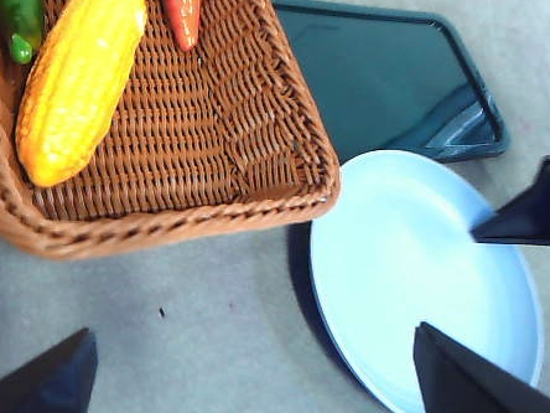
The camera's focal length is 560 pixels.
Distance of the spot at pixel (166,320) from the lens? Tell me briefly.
About 0.311 meters.
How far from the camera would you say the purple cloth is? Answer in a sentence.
The camera can't see the purple cloth from here.
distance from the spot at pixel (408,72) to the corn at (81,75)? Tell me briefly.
Looks like 0.333 meters.
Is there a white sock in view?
no
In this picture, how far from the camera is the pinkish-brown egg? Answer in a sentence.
I can't see the pinkish-brown egg here.
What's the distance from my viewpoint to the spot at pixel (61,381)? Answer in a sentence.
The camera is 0.102 meters from the spot at pixel (61,381).
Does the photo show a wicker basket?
yes
